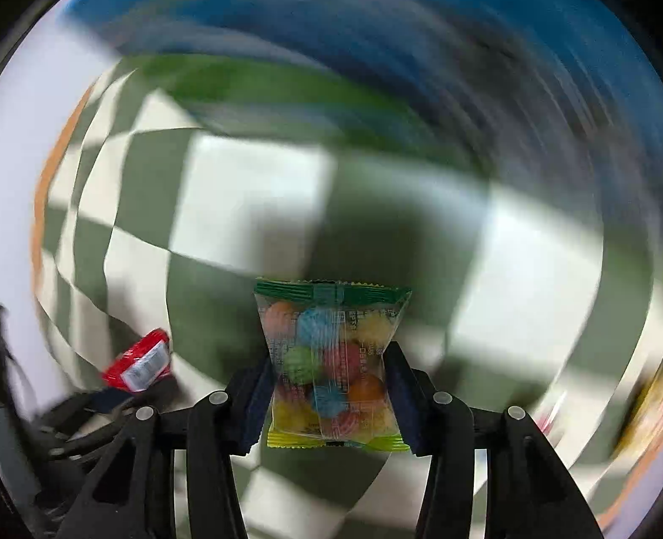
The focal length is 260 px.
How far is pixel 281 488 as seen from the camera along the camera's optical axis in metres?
0.13

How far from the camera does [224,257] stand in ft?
0.38

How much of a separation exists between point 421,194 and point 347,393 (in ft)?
0.28

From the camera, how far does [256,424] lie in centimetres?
7.2

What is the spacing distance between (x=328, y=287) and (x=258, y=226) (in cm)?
4.2

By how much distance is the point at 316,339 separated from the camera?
10.4cm

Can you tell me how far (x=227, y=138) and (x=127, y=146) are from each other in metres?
0.09

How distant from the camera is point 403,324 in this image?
0.341 ft

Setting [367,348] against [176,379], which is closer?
[367,348]

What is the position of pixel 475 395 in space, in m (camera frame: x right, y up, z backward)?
(0.067, -0.058, -0.097)

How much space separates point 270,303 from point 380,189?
0.218 feet

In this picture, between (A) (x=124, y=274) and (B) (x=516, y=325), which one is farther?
(A) (x=124, y=274)

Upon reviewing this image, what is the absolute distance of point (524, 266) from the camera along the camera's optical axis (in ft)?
0.29

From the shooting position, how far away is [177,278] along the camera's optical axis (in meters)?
0.12

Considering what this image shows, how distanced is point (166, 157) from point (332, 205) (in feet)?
0.35

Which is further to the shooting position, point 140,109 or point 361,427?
point 140,109

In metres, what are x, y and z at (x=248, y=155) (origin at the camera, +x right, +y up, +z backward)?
(-0.040, 0.056, -0.113)

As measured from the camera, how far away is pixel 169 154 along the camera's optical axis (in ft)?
0.39

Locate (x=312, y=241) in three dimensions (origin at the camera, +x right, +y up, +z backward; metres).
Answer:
(-0.008, 0.012, -0.108)

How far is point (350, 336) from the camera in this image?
0.10m

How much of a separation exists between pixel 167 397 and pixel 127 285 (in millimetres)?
80
